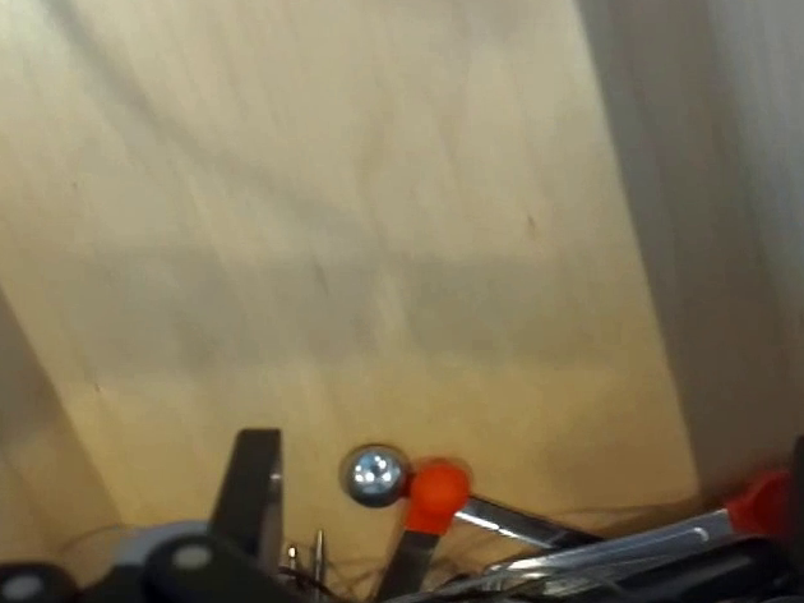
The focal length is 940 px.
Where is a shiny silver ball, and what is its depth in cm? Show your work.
Position in the image: (375, 464)
Edges: (342, 475), (407, 475)
Size in pixels = 407 - 342 = 65 px
True size ~ 2.1 cm
Depth = focal length * true size / size in pixels = 940 * 2.1 / 65 = 30.4 cm
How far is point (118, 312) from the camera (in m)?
0.283
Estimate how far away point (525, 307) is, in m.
0.289
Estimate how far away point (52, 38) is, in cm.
25.4
